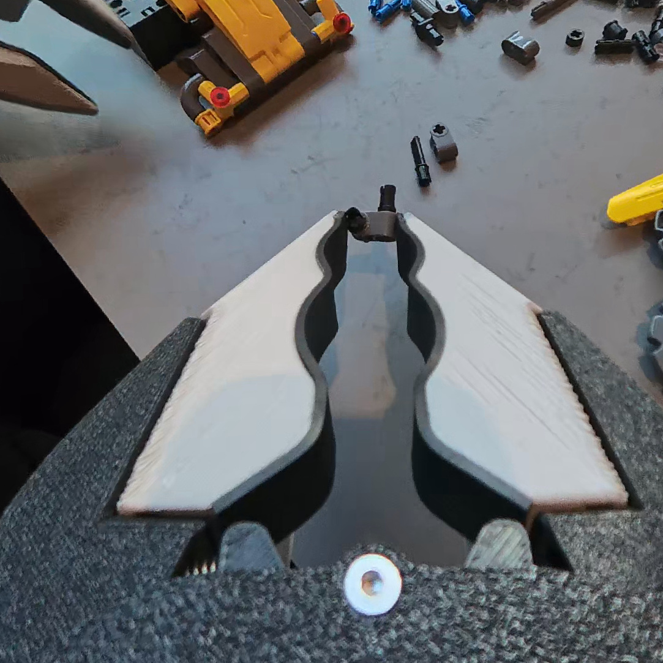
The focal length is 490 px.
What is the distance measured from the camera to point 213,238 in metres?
0.197

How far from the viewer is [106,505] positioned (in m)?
0.069

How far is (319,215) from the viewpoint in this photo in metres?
0.192

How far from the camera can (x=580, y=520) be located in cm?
6.3

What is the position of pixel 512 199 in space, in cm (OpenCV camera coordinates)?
(7.0, -5.2, 18.0)

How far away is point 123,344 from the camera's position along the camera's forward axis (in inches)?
16.55

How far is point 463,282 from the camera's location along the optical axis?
103mm

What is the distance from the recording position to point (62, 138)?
0.229m

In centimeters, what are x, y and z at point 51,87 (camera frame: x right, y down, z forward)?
(-10.4, -9.3, 18.6)

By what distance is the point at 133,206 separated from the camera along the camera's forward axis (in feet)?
0.685

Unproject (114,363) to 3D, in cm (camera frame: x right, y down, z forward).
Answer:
(-16.7, 2.0, 41.3)

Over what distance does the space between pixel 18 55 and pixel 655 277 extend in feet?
0.785

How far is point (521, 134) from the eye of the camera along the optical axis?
18.8cm

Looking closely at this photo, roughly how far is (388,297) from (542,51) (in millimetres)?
138

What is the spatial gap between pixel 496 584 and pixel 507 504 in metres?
0.013
